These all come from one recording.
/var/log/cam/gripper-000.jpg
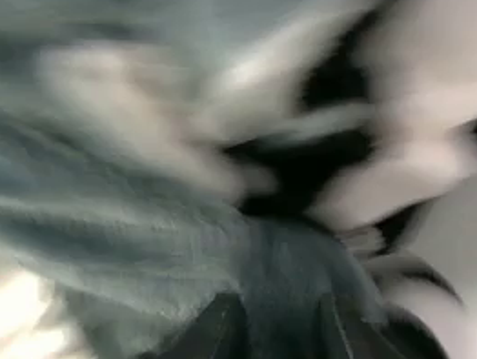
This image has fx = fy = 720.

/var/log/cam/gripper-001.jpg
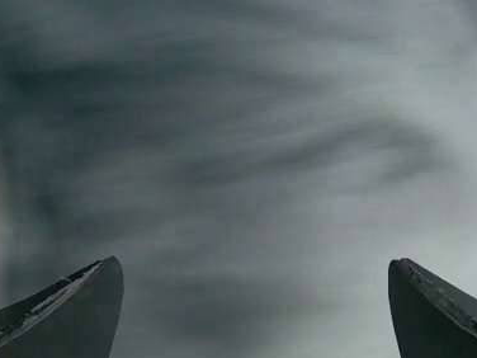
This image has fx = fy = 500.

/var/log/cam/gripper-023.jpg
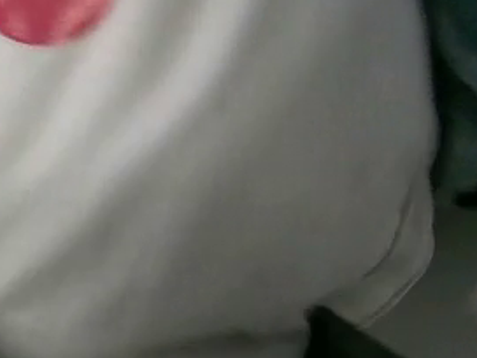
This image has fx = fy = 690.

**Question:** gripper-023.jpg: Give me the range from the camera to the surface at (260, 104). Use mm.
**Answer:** 109

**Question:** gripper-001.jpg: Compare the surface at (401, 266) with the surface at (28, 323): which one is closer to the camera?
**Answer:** surface at (28, 323)

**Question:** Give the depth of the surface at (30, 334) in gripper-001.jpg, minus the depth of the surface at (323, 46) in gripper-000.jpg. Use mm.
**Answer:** -72

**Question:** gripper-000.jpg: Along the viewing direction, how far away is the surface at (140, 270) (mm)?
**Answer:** 192

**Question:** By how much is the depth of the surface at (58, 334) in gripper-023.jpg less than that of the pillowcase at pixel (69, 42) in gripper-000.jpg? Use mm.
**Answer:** 91

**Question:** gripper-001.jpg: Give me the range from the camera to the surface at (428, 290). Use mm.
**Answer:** 109

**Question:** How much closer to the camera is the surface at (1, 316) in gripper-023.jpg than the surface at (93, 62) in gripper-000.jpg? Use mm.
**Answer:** 80

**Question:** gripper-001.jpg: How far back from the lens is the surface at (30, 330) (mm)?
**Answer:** 94

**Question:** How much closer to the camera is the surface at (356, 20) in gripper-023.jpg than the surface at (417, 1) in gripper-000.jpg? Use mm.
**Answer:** 52

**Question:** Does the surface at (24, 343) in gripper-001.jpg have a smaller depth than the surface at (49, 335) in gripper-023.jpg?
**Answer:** Yes.

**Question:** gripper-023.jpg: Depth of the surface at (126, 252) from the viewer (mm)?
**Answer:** 113

